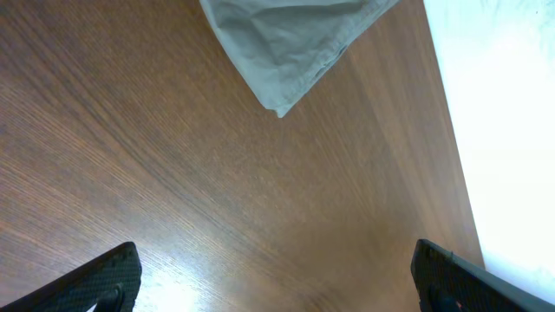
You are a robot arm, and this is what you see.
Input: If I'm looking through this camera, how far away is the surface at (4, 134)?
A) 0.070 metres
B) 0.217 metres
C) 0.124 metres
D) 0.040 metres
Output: B
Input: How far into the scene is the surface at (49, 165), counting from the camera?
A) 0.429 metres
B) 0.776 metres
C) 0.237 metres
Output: C
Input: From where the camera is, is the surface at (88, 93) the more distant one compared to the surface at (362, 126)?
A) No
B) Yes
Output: A
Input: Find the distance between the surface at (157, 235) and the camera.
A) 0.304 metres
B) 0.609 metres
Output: A
